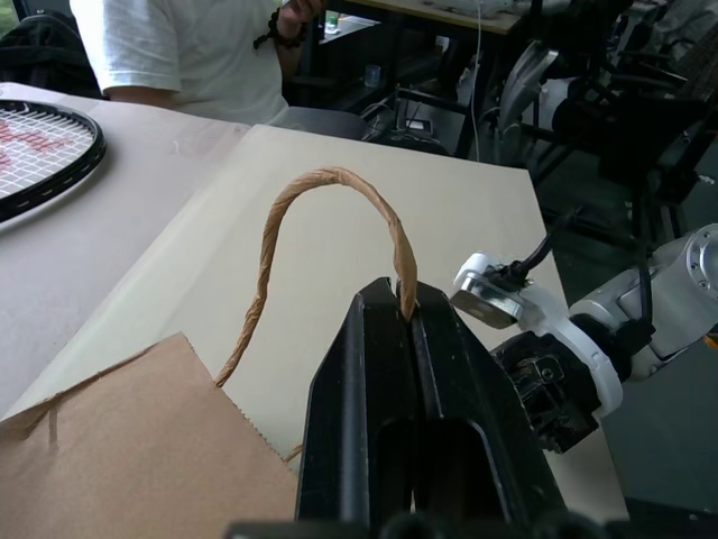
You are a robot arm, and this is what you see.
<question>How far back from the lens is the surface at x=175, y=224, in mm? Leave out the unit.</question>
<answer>410</answer>
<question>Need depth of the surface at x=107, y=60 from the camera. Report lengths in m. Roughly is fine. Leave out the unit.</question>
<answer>0.69</answer>
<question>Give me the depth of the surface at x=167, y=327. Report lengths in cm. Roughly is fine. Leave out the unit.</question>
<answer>32</answer>
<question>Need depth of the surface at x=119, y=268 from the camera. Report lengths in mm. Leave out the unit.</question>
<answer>357</answer>
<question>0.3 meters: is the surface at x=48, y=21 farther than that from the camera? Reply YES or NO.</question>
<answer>YES</answer>
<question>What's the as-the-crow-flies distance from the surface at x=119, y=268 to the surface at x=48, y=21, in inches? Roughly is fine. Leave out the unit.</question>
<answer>26</answer>
